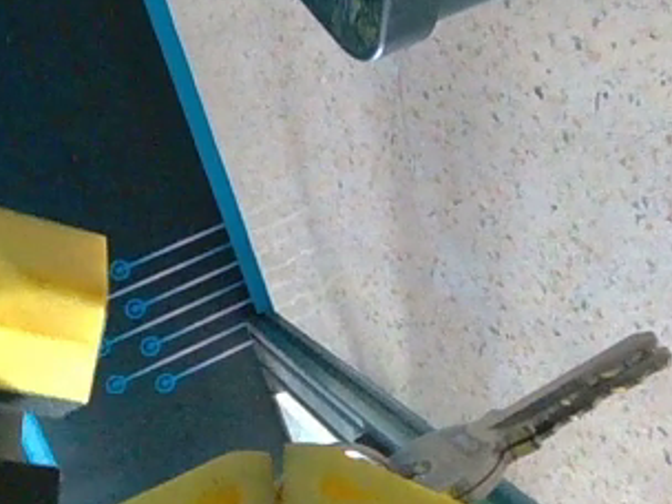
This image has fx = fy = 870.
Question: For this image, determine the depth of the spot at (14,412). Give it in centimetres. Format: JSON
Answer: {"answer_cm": 20.1}

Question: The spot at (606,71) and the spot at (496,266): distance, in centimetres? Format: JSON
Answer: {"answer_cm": 11.5}

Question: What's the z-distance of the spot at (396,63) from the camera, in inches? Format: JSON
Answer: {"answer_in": 13.2}

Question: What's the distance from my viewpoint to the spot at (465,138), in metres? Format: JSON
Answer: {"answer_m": 0.316}

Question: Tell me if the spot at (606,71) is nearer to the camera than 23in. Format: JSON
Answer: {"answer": true}

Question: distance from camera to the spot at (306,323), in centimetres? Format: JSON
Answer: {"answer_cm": 60.6}

